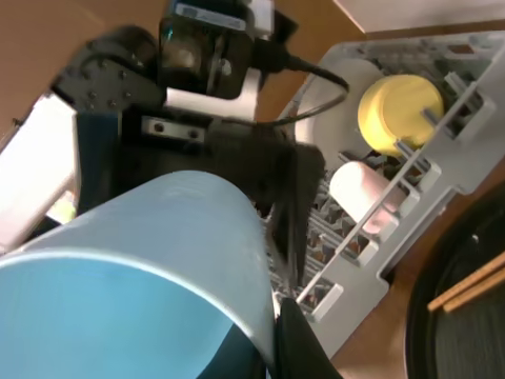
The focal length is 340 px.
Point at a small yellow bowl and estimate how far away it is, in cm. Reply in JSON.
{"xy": [400, 105], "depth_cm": 45.8}
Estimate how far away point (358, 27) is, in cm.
87.3
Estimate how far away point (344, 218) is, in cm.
56.2
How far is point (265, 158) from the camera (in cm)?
20.0
